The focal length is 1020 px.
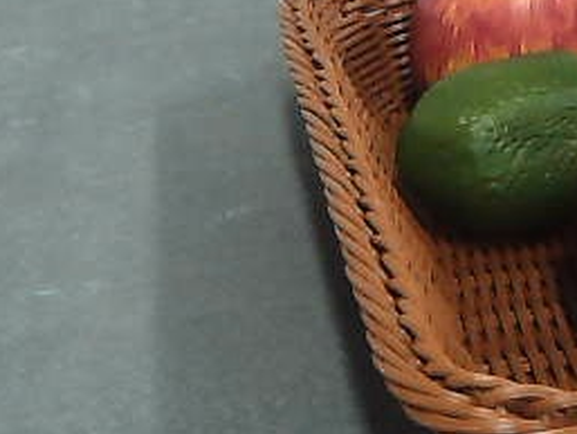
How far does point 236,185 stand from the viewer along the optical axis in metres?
0.423

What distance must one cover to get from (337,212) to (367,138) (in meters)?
0.070

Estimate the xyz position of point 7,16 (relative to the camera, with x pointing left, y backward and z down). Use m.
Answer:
(0.178, -0.638, -0.128)

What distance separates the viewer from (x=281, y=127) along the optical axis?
0.464 metres

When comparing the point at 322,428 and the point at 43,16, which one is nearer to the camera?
the point at 322,428

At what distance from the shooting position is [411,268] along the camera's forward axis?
0.269 m

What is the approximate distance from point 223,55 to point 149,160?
0.392 ft

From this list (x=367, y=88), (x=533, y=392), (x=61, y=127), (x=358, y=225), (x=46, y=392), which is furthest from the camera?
(x=61, y=127)

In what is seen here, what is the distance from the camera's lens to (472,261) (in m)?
0.342

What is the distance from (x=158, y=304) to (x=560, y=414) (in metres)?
0.174

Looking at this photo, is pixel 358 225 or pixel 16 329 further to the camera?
pixel 16 329

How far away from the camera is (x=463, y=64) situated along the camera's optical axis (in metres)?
0.378

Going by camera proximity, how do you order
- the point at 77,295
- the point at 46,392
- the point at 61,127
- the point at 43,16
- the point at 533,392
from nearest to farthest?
the point at 533,392, the point at 46,392, the point at 77,295, the point at 61,127, the point at 43,16

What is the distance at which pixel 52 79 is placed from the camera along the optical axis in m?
0.537

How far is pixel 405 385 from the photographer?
0.222 m

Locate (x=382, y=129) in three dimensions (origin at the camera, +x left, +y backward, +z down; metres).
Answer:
(-0.037, -0.414, -0.034)

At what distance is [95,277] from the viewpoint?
0.372m

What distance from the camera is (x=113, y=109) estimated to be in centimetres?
49.7

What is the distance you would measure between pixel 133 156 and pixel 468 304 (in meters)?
0.186

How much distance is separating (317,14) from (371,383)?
0.568 feet

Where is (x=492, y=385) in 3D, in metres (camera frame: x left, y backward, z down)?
(-0.041, -0.215, 0.035)

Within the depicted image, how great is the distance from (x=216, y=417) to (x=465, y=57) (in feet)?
0.527

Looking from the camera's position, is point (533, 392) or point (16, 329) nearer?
point (533, 392)
